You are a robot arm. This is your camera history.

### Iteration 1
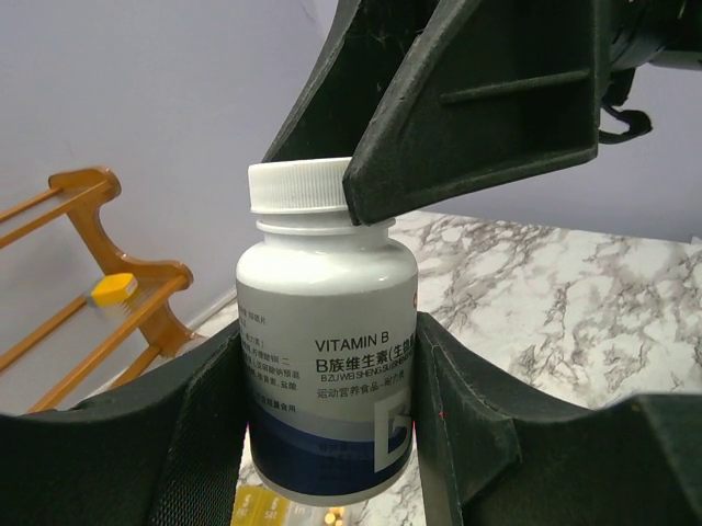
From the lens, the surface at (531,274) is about twenty-six inches away.

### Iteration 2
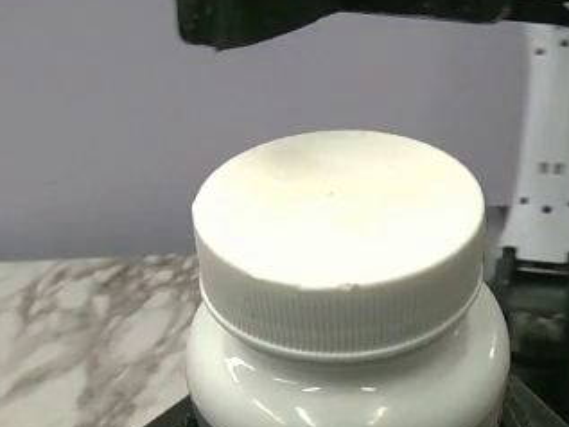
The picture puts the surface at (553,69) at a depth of eighteen inches.
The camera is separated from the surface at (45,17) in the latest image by thirty-one inches.
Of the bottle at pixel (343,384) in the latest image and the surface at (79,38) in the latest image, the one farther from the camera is the surface at (79,38) in the latest image.

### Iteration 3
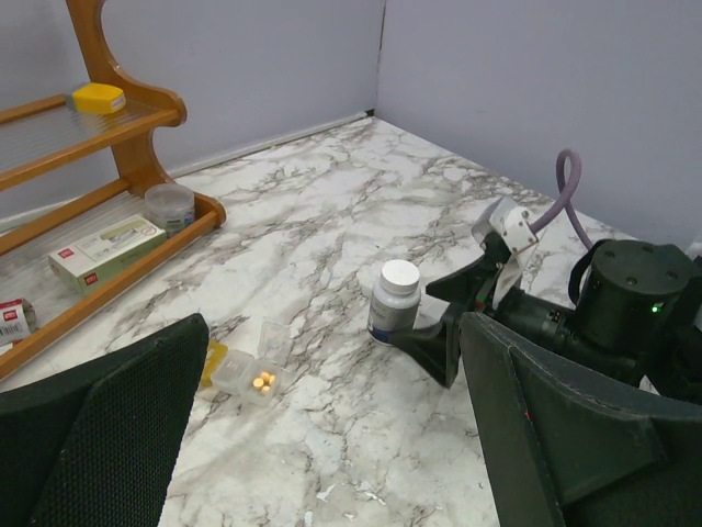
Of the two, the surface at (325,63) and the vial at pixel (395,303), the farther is the surface at (325,63).
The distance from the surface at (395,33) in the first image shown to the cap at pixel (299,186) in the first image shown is three inches.
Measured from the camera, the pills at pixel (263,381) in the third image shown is sixteen inches away.
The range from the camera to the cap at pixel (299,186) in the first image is four inches.
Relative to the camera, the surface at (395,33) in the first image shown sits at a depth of six inches.
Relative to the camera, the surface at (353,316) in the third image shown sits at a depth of twenty inches.
